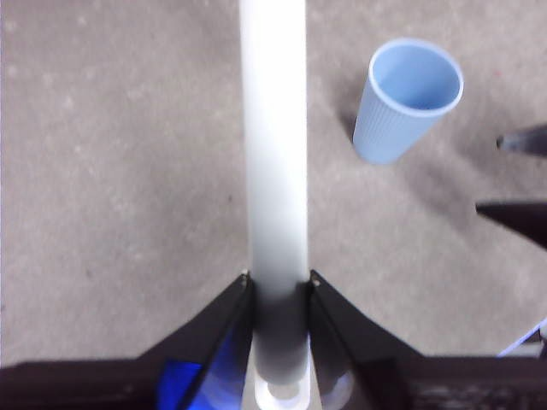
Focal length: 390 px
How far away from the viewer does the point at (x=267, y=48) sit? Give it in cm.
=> 10.5 cm from the camera.
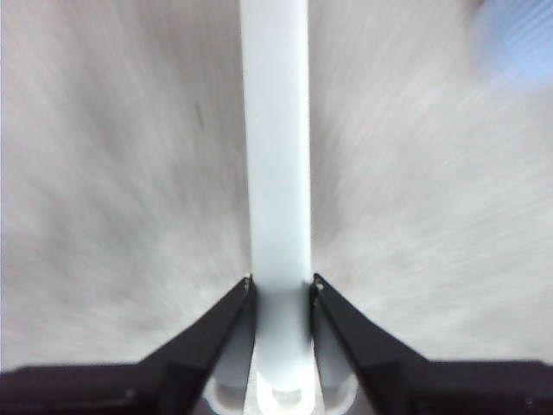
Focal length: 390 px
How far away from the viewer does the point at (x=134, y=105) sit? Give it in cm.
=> 19.4 cm from the camera.
